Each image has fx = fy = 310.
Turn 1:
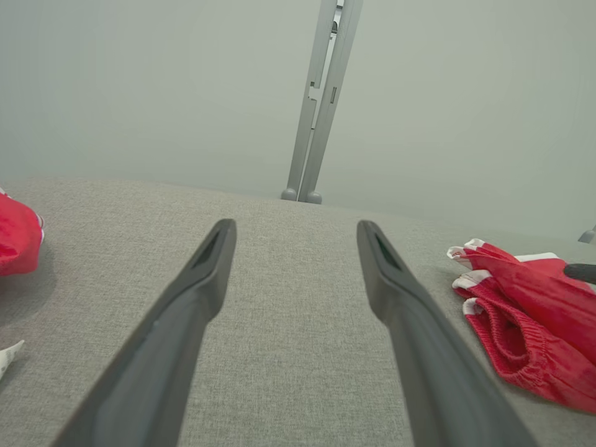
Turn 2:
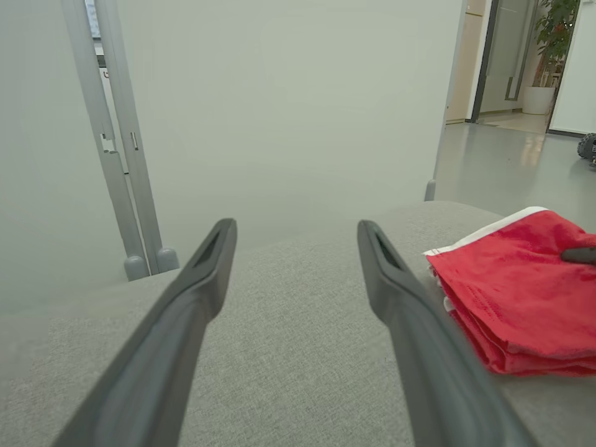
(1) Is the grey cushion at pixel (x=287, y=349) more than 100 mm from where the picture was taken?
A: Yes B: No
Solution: A
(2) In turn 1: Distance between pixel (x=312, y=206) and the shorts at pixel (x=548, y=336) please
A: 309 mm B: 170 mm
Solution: A
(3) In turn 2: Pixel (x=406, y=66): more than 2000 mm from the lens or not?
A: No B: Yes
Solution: A
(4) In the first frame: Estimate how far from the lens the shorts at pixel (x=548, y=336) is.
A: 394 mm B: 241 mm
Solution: B
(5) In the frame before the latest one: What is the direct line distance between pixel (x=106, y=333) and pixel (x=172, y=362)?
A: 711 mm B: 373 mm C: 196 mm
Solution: C
